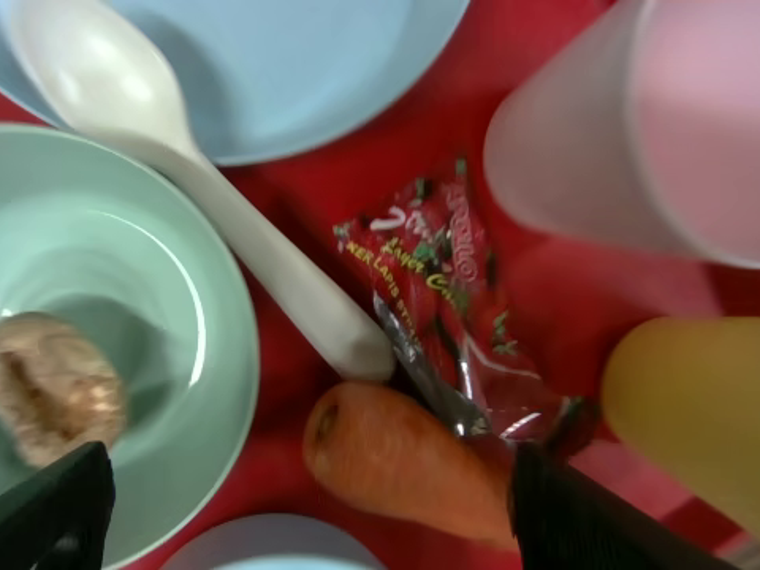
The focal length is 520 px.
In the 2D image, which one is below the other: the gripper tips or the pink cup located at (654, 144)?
the gripper tips
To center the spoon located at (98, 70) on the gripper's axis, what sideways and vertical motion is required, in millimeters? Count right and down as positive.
(-59, -64)
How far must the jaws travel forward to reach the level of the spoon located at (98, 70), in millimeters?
80
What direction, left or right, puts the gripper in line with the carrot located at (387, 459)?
right
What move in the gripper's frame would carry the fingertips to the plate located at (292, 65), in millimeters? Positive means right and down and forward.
(-8, -63, +122)
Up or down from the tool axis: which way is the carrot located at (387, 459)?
down
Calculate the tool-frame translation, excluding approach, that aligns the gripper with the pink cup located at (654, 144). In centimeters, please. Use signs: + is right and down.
(+7.5, -5.1)
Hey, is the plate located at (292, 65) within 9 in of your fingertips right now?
yes
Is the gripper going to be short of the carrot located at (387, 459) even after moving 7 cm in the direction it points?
no
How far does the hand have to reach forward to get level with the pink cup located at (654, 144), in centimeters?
4.3
